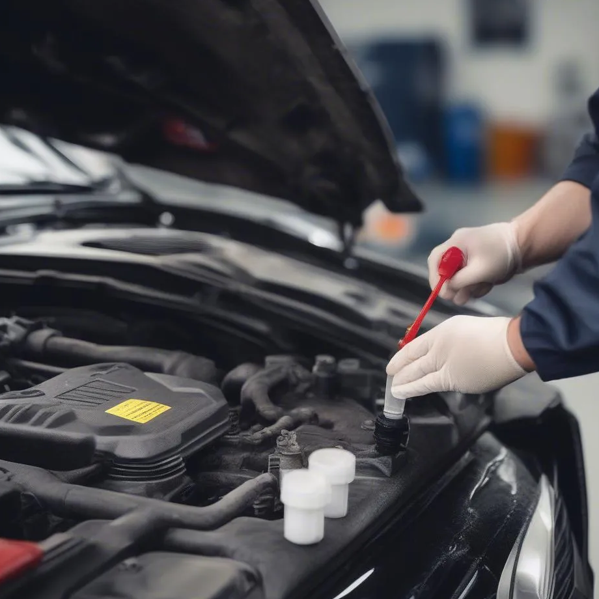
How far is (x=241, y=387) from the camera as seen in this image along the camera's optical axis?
118cm

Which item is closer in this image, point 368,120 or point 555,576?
point 555,576

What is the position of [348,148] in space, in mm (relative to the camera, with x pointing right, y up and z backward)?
(97, 296, -1432)

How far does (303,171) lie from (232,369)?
0.49m

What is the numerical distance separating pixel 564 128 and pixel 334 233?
13.4 ft

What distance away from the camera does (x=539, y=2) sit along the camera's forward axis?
5.50 m

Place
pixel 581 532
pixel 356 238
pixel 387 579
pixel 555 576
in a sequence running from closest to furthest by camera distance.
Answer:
pixel 387 579, pixel 555 576, pixel 581 532, pixel 356 238

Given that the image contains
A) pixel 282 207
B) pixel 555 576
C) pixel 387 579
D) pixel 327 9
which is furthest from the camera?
pixel 327 9

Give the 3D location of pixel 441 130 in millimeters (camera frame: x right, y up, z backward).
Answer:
(1191, 1414, -6086)

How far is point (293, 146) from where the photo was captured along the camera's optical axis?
1496 mm

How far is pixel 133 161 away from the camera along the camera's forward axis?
5.65ft

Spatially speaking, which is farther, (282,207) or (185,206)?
(282,207)

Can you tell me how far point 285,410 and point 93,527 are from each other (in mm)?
426

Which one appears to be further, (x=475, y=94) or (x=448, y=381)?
(x=475, y=94)

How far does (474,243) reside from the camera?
3.93 feet

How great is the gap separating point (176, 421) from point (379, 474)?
0.28 metres

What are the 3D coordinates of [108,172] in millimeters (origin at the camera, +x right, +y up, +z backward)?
(-534, 355, -2045)

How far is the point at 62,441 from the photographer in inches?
34.8

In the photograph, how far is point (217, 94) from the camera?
1366 millimetres

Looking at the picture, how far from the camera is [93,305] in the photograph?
1.43 meters

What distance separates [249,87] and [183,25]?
0.19 m

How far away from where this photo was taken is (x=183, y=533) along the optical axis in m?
0.78

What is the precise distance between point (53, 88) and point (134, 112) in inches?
6.7
